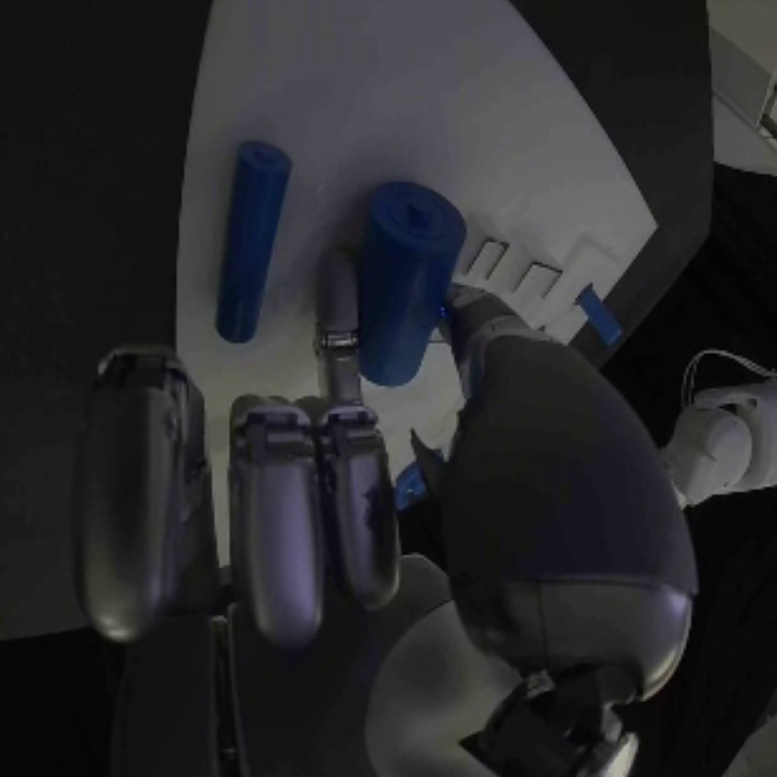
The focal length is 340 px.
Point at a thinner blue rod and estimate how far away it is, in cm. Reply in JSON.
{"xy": [248, 240], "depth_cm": 8.3}
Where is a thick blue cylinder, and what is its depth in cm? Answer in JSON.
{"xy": [407, 276], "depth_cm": 10.3}
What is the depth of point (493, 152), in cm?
12.7
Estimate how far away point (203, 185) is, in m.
0.080
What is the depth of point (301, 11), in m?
0.065
